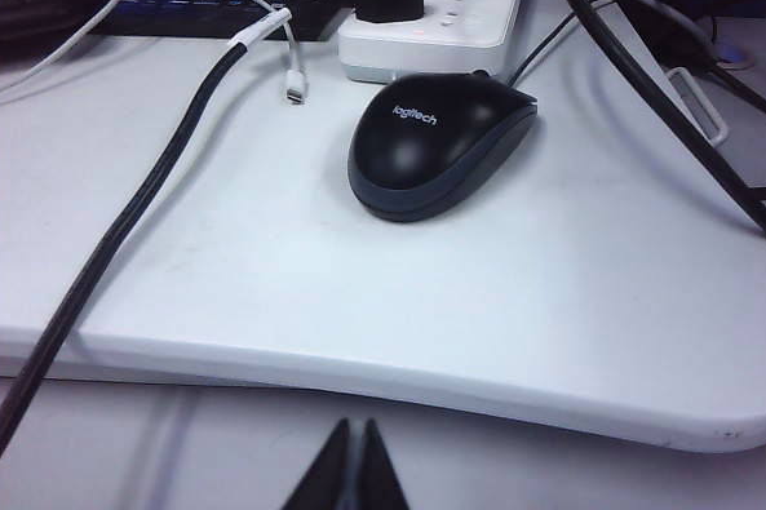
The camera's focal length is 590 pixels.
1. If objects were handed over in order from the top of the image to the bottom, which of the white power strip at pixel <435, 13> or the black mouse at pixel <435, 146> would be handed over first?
the white power strip
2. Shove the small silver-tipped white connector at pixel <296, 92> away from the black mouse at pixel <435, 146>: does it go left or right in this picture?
left
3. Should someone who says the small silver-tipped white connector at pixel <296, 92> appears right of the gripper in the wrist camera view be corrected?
yes
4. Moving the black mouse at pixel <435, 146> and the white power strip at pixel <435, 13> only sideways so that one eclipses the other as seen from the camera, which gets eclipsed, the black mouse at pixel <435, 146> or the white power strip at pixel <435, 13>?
the white power strip
